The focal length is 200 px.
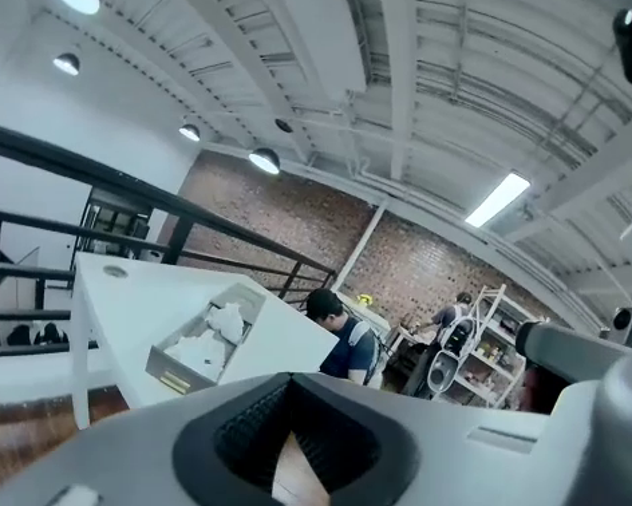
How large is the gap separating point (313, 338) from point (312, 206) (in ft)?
11.54

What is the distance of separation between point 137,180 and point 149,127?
5.42m

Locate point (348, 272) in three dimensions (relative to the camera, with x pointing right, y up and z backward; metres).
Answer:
(0.574, -0.332, -3.516)

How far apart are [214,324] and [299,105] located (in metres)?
3.53

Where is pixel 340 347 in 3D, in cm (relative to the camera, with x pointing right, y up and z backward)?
(16.0, -56.7, -114.5)

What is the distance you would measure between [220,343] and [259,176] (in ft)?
15.80

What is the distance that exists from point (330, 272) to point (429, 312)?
1793 millimetres

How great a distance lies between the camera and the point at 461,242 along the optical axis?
3127 millimetres

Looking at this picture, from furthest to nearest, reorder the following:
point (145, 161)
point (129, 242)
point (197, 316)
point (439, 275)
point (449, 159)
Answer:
1. point (145, 161)
2. point (439, 275)
3. point (449, 159)
4. point (129, 242)
5. point (197, 316)

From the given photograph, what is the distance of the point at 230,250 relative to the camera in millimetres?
4402

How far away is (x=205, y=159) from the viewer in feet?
17.49

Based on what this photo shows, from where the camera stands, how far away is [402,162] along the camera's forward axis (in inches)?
103.14

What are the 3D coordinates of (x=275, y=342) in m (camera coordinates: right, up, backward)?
(-0.117, -0.261, -0.547)

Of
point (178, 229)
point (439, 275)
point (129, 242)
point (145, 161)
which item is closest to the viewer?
point (129, 242)

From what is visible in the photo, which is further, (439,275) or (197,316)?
(439,275)

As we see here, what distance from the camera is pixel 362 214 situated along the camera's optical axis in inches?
146.44

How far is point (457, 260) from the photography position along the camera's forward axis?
10.215 feet

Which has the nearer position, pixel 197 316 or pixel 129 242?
pixel 197 316

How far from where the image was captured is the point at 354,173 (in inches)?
138.40

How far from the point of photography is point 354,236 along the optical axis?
12.126 ft

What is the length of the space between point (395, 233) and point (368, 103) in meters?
2.07

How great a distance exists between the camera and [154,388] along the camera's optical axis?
0.644ft
